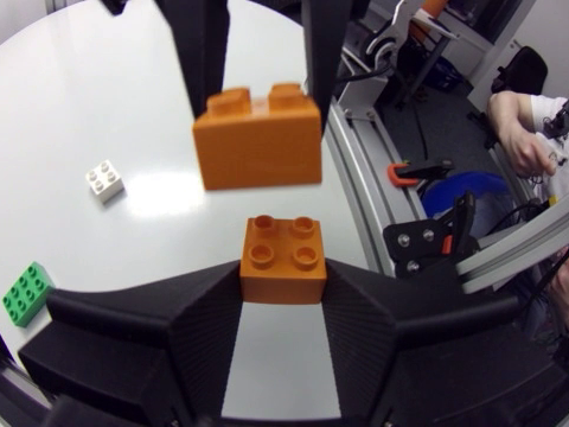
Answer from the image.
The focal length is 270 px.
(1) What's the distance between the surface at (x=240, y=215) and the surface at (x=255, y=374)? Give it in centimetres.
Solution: The distance is about 15.6 cm.
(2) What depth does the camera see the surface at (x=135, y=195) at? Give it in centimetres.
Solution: It's roughly 24.9 cm from the lens.
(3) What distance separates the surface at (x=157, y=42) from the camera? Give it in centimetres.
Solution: The camera is 37.7 cm from the surface at (x=157, y=42).
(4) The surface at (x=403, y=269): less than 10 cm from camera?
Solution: no
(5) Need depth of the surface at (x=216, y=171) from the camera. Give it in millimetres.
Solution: Looks like 65 mm.
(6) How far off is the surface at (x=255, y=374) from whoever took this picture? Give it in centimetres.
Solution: About 20.5 cm from the camera.
